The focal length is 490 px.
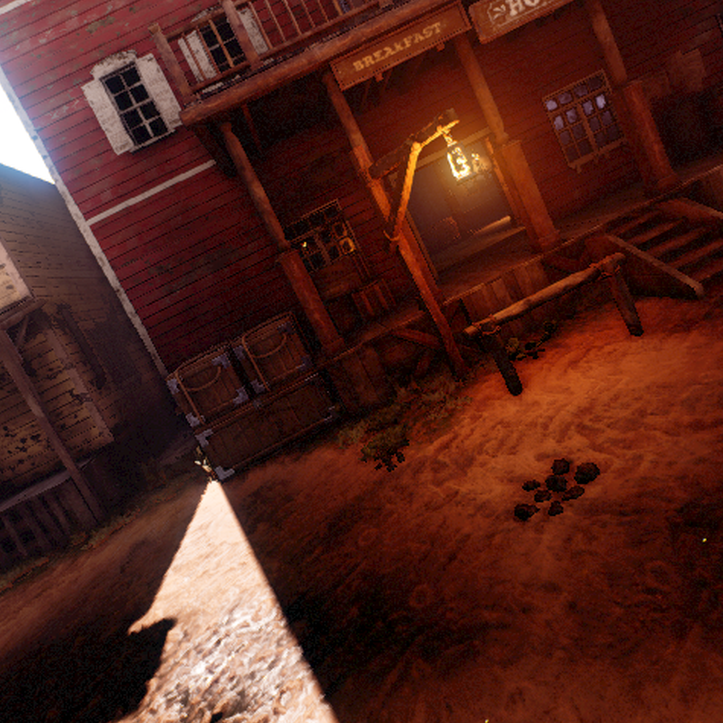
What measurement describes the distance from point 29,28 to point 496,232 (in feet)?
39.4

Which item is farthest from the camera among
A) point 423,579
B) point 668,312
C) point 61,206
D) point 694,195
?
point 61,206

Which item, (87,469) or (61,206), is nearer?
(87,469)

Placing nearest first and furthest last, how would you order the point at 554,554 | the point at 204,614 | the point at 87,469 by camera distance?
1. the point at 554,554
2. the point at 204,614
3. the point at 87,469

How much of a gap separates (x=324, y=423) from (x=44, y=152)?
742cm

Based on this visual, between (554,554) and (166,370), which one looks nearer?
(554,554)

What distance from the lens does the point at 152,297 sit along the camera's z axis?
9485 millimetres

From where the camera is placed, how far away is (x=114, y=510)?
835 cm

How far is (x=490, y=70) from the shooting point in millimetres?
9480

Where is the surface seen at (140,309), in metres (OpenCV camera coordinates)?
(-4.42, -1.06, 9.51)

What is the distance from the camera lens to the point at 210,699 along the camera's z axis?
3.31 meters

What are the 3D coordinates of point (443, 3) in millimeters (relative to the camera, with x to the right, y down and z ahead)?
(1073, -4735, 6183)

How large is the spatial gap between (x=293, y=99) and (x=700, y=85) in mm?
8624

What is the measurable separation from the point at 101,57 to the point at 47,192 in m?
4.62

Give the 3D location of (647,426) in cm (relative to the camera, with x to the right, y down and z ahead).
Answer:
(221, 49, 389)

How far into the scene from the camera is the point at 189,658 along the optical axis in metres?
3.81

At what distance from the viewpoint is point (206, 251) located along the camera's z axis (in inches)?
372

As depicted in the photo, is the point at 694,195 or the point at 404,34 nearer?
the point at 404,34

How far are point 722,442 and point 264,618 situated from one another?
3498 millimetres

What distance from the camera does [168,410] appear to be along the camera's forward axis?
526 inches

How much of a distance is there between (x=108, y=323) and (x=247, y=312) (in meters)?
4.52

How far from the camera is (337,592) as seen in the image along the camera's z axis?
370cm

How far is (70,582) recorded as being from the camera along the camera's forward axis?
647 centimetres
